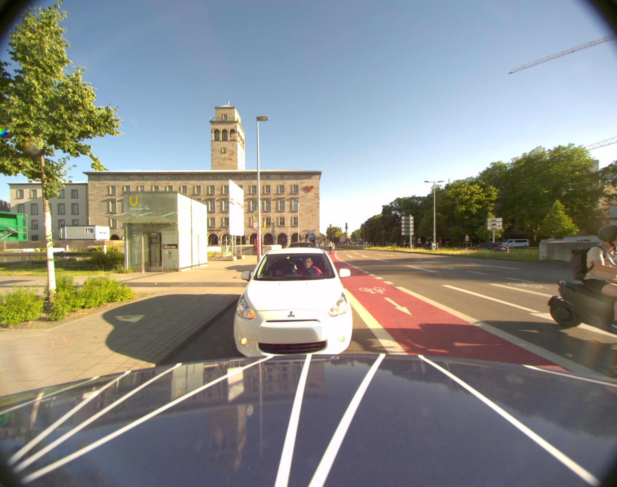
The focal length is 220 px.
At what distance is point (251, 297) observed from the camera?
3.17 meters

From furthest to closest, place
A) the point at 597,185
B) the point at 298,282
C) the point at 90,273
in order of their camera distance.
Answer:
the point at 597,185, the point at 90,273, the point at 298,282

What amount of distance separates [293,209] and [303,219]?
3.51 m

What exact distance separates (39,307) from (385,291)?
8474mm

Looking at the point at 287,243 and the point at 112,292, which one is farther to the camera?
the point at 287,243

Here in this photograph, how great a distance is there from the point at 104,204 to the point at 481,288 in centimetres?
7593

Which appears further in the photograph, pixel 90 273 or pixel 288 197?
pixel 288 197

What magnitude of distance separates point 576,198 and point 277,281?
253ft

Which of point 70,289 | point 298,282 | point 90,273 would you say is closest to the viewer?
point 298,282

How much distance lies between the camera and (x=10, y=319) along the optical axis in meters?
3.89

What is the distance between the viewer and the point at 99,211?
55045 millimetres

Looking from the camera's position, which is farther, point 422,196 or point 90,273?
point 422,196

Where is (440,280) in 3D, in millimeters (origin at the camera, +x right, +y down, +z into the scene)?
(5400, 1428, 8953)

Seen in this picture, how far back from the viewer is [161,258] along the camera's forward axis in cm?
1129

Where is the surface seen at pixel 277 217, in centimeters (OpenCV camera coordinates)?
(-834, -728, 5591)

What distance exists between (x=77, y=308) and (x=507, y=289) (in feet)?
38.1

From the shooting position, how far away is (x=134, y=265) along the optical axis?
11.3 meters

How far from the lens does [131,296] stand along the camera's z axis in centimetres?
619

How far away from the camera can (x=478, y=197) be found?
52.1 meters

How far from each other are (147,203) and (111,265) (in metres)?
6.22

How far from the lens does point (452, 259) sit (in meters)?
17.4

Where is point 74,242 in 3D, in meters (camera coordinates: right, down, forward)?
(-46.33, -0.65, 42.75)

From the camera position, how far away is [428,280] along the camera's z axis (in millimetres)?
8907
